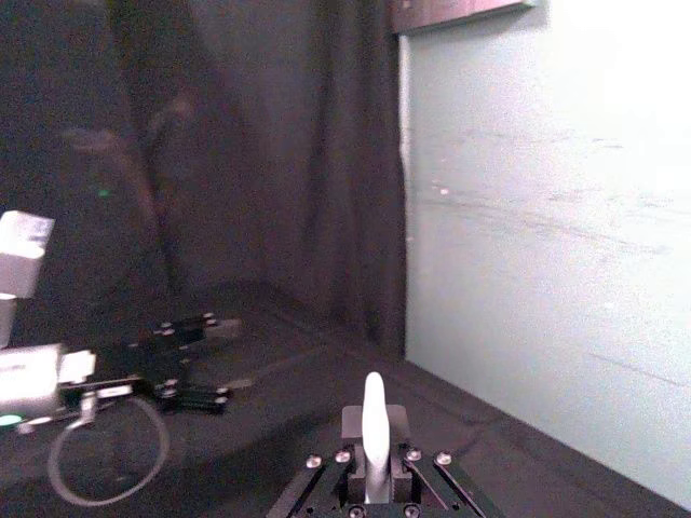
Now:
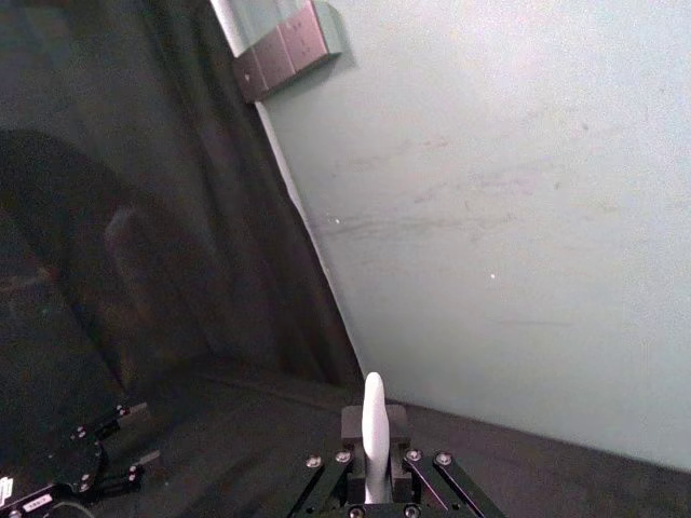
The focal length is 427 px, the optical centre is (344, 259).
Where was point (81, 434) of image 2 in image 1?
[167, 331]
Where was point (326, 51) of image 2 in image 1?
[520, 1]
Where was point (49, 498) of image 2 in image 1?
[126, 390]
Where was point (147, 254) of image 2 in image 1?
[239, 161]
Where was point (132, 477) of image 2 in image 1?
[221, 400]
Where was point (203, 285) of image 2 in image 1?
[282, 212]
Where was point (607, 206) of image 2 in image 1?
out of view
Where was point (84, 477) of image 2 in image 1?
[170, 382]
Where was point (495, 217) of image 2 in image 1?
[643, 244]
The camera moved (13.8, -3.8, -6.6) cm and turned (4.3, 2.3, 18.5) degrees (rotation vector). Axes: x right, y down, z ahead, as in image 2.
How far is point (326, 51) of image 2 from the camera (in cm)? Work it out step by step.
Same point in image 1: (520, 1)
Lens distortion: small
Corrected for the turn = (520, 1) rotated by (-4.3, -2.3, -18.5) degrees = (413, 8)
Disparity in x = 413 - 326 = 87 px
Pixels from centre = 413 - 344 = 69 px
Depth = (focal length * move right - pixels from centre * move ahead) / disparity = (427 * 13.8 - 69 * (-6.6)) / 87 = (5892.6 - (-455.4)) / 87 = 6348 / 87 = 73.0 cm
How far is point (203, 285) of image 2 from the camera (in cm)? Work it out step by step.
Same point in image 1: (282, 212)
Lens distortion: small
Corrected for the turn = (282, 212) rotated by (-4.3, -2.3, -18.5) degrees = (258, 268)
Disparity in x = 258 - 203 = 55 px
Pixels from centre = 258 - 344 = -86 px
Depth = (focal length * move right - pixels from centre * move ahead) / disparity = (427 * 13.8 - (-86) * (-6.6)) / 55 = (5892.6 - 567.6) / 55 = 5325 / 55 = 96.8 cm
